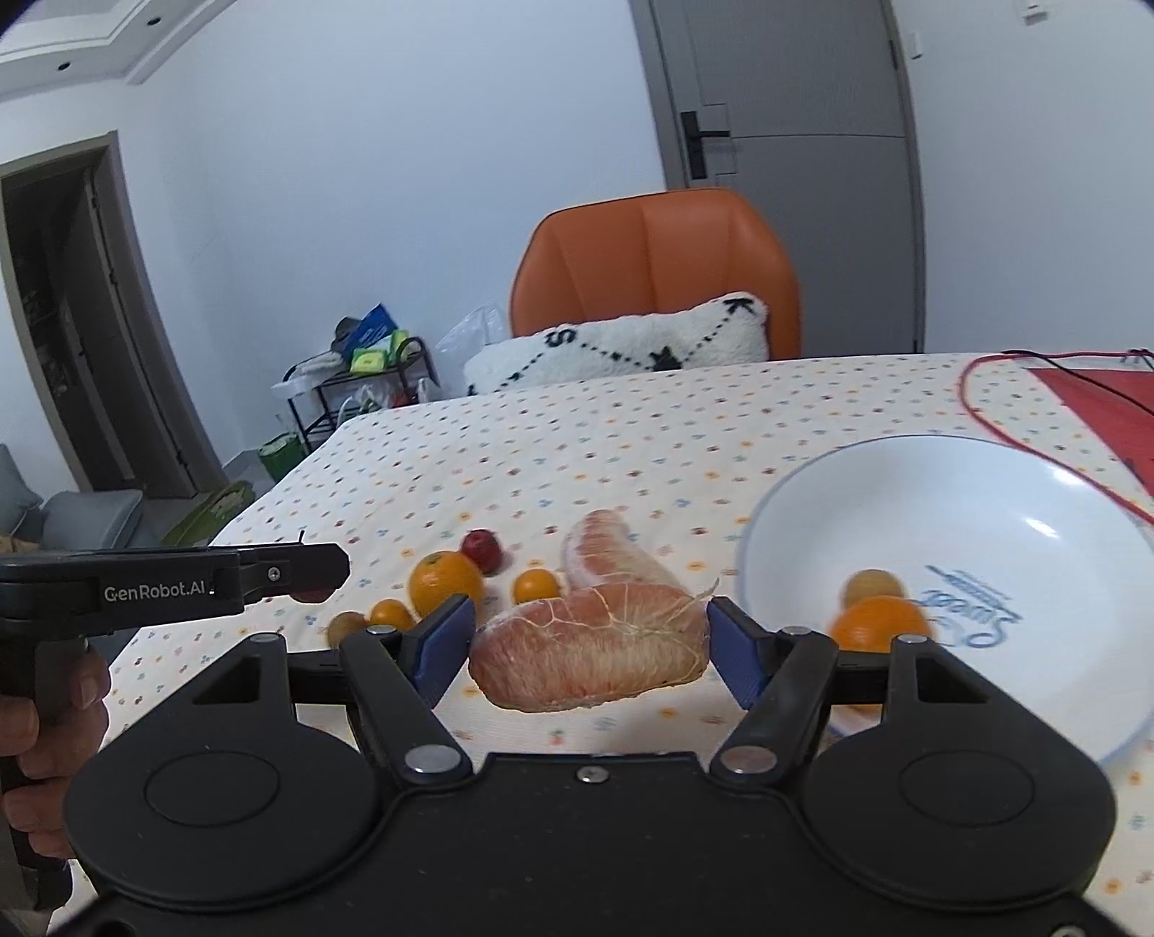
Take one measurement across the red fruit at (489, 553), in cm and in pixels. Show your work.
Actual size: about 2.6 cm
Edges: (467, 533), (501, 565)
Size in pixels = sqrt((501 - 467)^2 + (565 - 533)^2) = 47 px
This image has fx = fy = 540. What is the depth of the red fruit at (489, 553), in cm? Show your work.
Depth = focal length * actual size / size in pixels = 540 * 2.6 / 47 = 29.9 cm
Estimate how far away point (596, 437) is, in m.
0.420
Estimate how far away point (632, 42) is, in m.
1.339
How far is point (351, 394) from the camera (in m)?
2.026
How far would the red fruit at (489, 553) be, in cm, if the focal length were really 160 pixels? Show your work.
Depth = focal length * actual size / size in pixels = 160 * 2.6 / 47 = 8.9 cm
